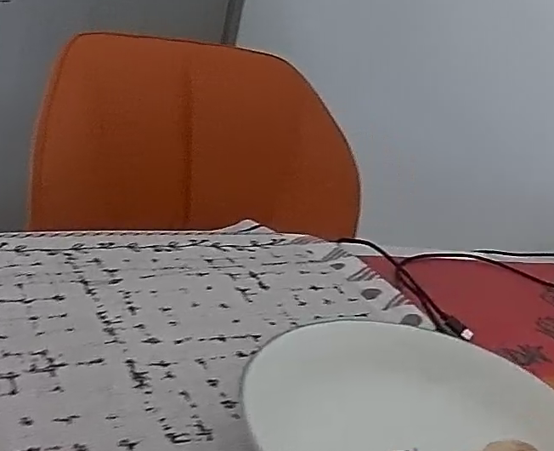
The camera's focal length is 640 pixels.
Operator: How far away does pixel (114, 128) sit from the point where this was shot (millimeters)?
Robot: 722
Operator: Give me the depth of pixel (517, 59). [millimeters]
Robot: 995
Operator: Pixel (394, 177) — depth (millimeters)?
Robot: 1259
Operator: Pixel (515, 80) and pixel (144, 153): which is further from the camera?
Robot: pixel (515, 80)
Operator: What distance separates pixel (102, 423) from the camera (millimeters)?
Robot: 283
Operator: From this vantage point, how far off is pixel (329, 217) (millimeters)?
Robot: 876
